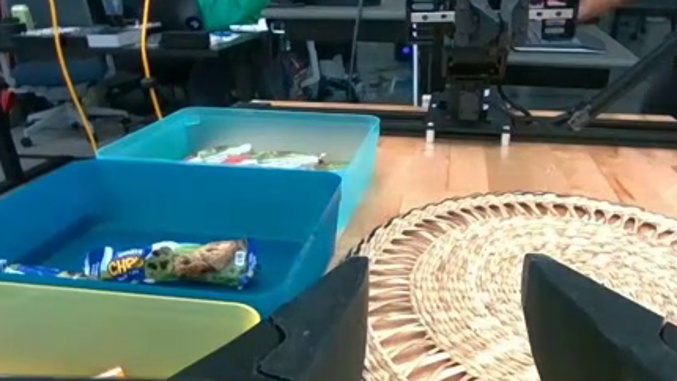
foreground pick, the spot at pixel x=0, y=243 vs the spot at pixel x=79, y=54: The spot at pixel x=0, y=243.
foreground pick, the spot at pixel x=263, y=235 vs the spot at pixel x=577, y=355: The spot at pixel x=577, y=355.
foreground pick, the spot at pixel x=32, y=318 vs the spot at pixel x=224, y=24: The spot at pixel x=32, y=318.
